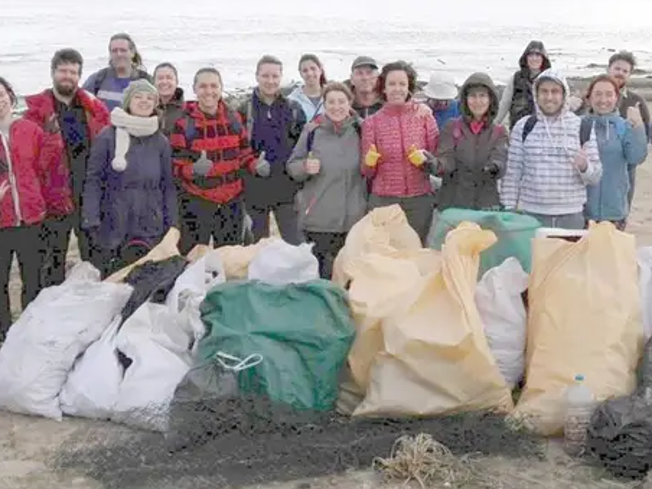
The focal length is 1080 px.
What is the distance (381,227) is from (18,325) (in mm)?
1704

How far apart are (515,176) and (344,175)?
0.89 m

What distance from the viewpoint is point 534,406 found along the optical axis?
4242 mm

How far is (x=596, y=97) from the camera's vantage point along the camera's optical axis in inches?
213

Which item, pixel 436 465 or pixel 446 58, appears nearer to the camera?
pixel 436 465

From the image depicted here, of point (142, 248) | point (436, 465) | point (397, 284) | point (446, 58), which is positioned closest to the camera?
point (436, 465)

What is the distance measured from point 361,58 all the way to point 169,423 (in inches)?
103

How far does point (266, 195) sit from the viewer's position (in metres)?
5.96

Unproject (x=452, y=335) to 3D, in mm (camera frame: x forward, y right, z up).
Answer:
(4166, 488, -351)

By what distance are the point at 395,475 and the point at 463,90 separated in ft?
7.69

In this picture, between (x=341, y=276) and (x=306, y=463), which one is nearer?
(x=306, y=463)

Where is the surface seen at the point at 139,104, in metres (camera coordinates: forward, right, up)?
(5.29, -0.89, 0.67)

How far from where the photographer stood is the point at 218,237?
5912mm

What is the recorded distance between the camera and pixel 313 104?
20.3ft

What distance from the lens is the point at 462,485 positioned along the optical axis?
3845mm

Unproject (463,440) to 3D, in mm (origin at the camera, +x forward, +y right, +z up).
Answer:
(4081, 521, -742)

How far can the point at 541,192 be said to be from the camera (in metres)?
5.31

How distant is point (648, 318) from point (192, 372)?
6.19 ft

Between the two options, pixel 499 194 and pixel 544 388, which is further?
pixel 499 194

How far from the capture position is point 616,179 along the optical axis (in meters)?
5.51

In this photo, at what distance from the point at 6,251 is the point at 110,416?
1.31 m

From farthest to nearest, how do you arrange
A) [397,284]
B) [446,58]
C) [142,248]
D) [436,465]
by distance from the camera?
[446,58], [142,248], [397,284], [436,465]

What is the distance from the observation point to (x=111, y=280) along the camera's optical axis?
17.0 feet
